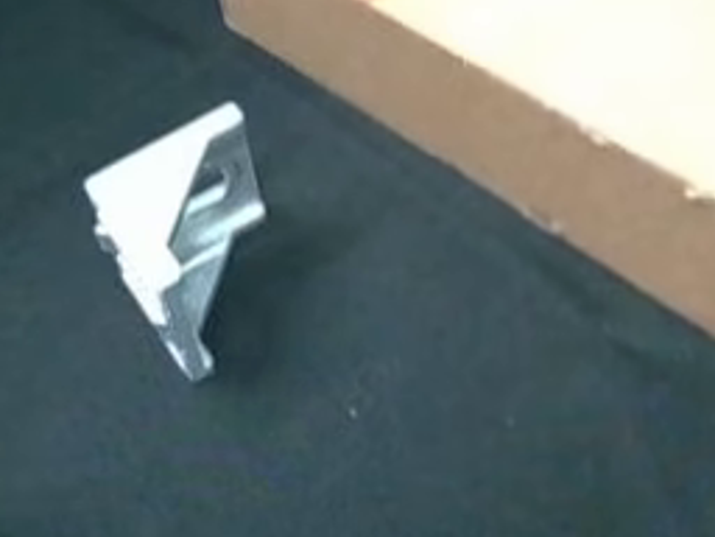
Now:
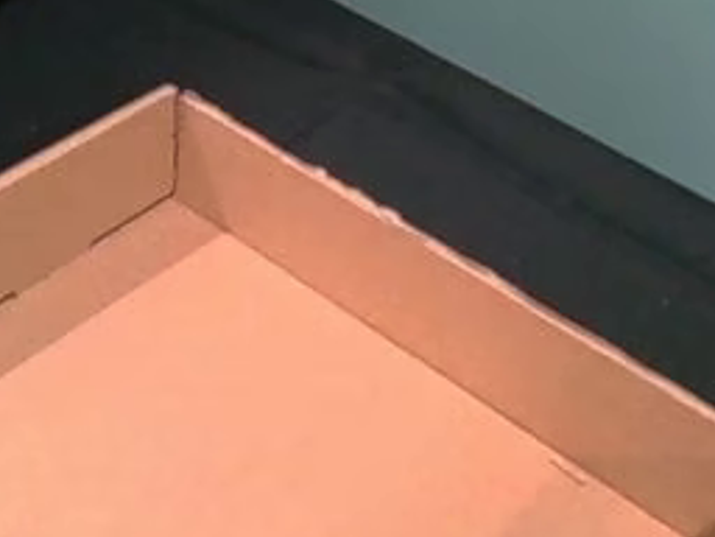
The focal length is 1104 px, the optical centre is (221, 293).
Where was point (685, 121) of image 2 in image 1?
out of view
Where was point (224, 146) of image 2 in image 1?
out of view
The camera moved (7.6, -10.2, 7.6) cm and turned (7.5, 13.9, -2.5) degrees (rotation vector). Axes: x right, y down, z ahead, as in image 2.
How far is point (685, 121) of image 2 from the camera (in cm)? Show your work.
In image 1: out of view, so can't triangulate
Estimated depth ≈ 67.0 cm
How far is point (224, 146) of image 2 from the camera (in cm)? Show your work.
In image 1: out of view, so can't triangulate
Estimated depth ≈ 32.6 cm
